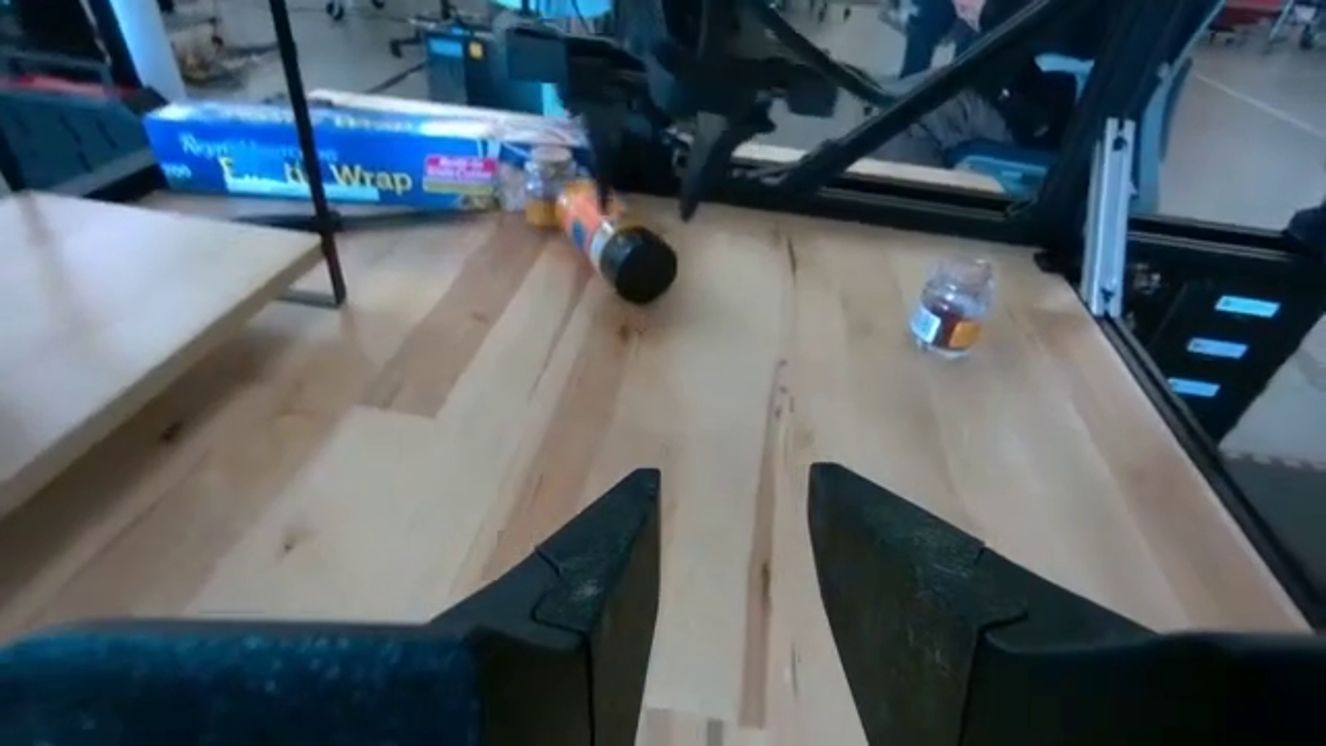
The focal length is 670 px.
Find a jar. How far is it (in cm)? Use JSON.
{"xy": [945, 320], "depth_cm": 41.4}
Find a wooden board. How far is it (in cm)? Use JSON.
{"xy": [131, 282], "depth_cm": 33.7}
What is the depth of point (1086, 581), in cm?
29.3
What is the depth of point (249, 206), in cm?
51.6
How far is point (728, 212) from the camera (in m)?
0.582
